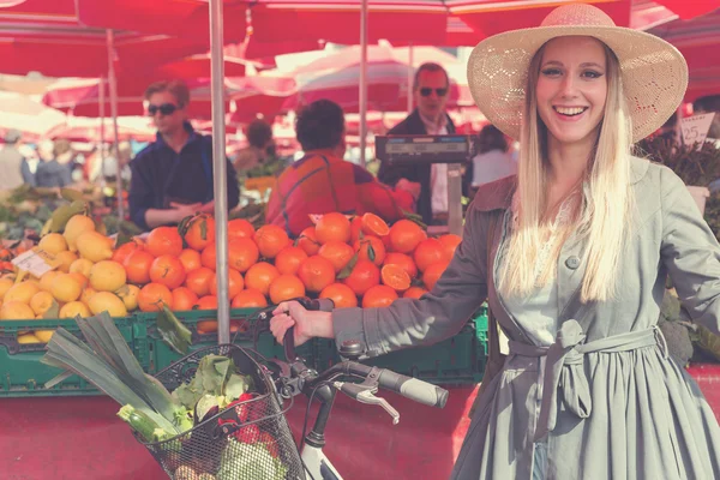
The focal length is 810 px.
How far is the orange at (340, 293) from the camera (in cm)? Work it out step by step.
Edges: (326, 286), (357, 306)
True size ~ 12.9 cm
Size in the image = sqrt((357 - 326)**2 + (306 - 286)**2) = 37 px
Distance from the camera = focal length * true size / size in the image = 810 * 12.9 / 37 = 282.4 cm
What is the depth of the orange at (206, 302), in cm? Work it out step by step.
Edges: (195, 304), (217, 304)
True size ~ 7.8 cm
Size in the image = 217 - 195 = 22 px
Distance from the camera = focal length * true size / size in the image = 810 * 7.8 / 22 = 287.2 cm
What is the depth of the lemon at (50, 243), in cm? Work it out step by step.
Edges: (37, 245), (67, 245)
True size ~ 11.6 cm
Size in the image = 67 - 37 = 30 px
Distance from the camera = focal length * true size / size in the image = 810 * 11.6 / 30 = 313.2 cm
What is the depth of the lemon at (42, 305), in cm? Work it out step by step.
Edges: (52, 296), (34, 314)
True size ~ 8.9 cm
Size in the image = sqrt((52 - 34)**2 + (314 - 296)**2) = 25 px
Distance from the camera = focal length * true size / size in the image = 810 * 8.9 / 25 = 288.4 cm
